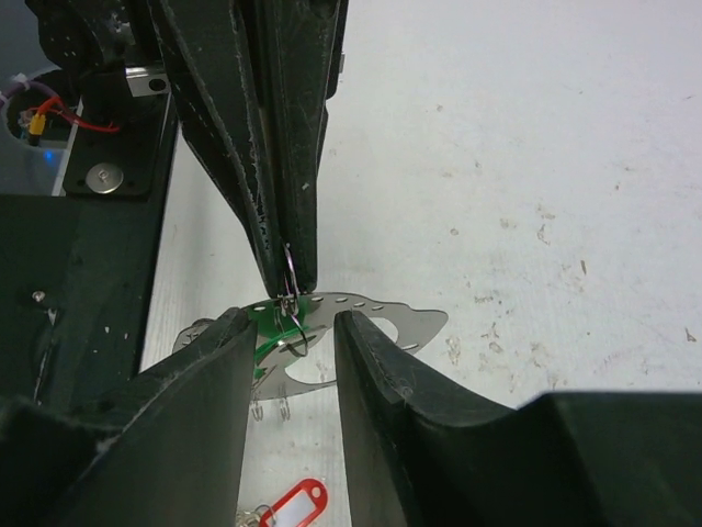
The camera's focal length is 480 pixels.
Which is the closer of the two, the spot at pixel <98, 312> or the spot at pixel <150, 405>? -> The spot at pixel <150, 405>.
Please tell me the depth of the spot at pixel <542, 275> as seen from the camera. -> 40.3 centimetres.
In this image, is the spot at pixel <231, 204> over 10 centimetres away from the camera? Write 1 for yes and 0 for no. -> 1
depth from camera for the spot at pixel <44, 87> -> 39.9 centimetres.
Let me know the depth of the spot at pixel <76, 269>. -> 33.9 centimetres.
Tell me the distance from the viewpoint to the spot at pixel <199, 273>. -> 35.6 centimetres.
